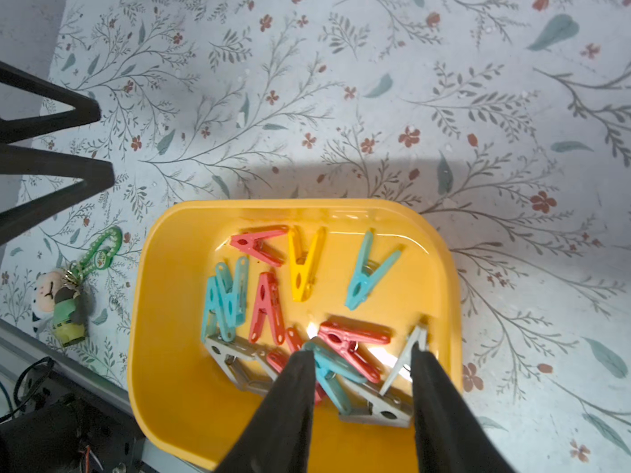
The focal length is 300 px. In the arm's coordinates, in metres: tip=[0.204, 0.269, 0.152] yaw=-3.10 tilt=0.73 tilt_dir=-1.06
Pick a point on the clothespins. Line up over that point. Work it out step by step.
Clothespins: at (265, 307)
Spot straight below the gripper: (432, 305)
Gap right in the image ≈ -0.138 m
Gap up in the image ≈ -0.008 m
Image right, in the arm's axes = (cos(yaw), sin(yaw)) = (cos(-3.10), sin(-3.10)) = (-0.999, -0.042)
Image up, in the arm's axes = (-sin(yaw), cos(yaw)) = (0.042, -0.999)
Move = gap right × image right + gap up × image up = -0.138 × (-0.999, -0.042) + (-0.008) × (0.042, -0.999) = (0.138, 0.014) m
Goal = tip + move = (0.204, 0.269) + (0.138, 0.014) = (0.342, 0.283) m
Distance to move = √(0.138² + 0.014²) = 0.139 m
Already lined up (within 0.02 m)? 0.139 ≥ 0.02, so no
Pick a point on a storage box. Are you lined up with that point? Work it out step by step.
Storage box: at (167, 378)
Spot straight below the gripper: (432, 305)
Gap right in the image ≈ -0.210 m
Gap up in the image ≈ -0.060 m
Image right, in the arm's axes = (cos(yaw), sin(yaw)) = (cos(-3.10), sin(-3.10)) = (-0.999, -0.042)
Image up, in the arm's axes = (-sin(yaw), cos(yaw)) = (0.042, -0.999)
Move = gap right × image right + gap up × image up = -0.210 × (-0.999, -0.042) + (-0.060) × (0.042, -0.999) = (0.207, 0.069) m
Goal = tip + move = (0.204, 0.269) + (0.207, 0.069) = (0.411, 0.338) m
Distance to move = √(0.207² + 0.069²) = 0.218 m
Lined up (within 0.02 m)? 0.218 ≥ 0.02, so no
